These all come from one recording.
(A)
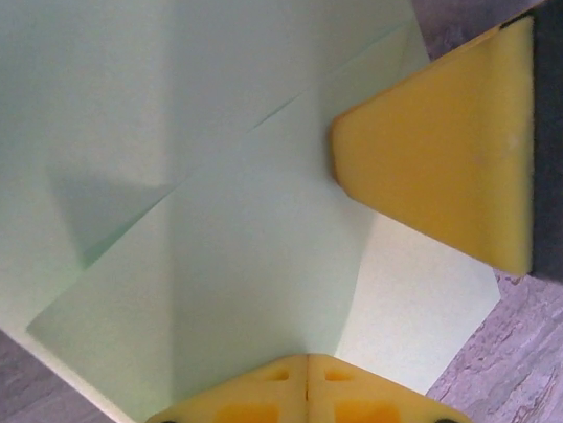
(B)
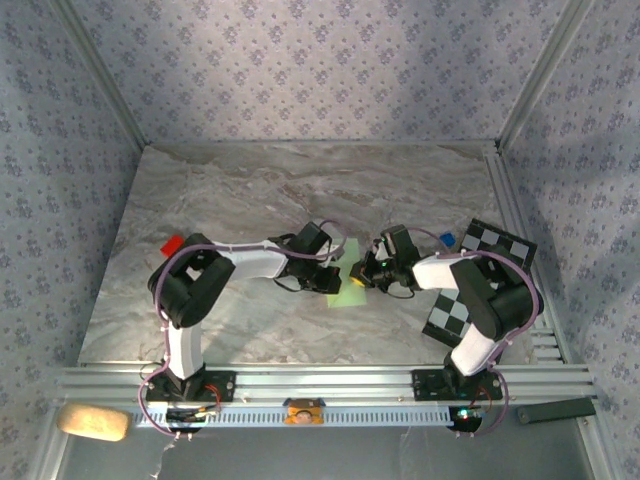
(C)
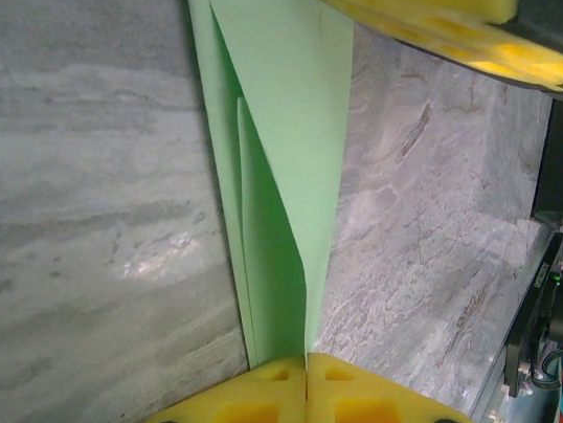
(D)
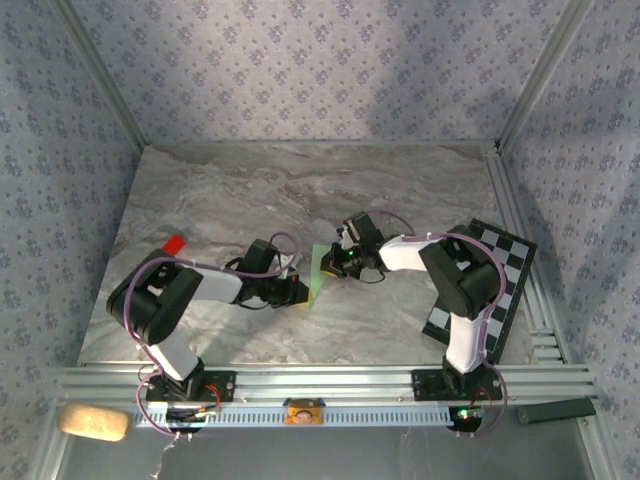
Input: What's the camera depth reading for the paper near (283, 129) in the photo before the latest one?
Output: 3 in
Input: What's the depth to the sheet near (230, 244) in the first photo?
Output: 3 in
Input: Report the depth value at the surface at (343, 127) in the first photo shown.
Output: 3 in
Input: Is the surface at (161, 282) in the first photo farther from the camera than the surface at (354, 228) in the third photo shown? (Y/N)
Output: N
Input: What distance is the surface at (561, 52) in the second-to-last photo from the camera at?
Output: 2 in
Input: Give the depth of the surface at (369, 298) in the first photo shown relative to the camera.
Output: 4 in
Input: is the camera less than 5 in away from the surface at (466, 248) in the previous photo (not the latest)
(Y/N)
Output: N
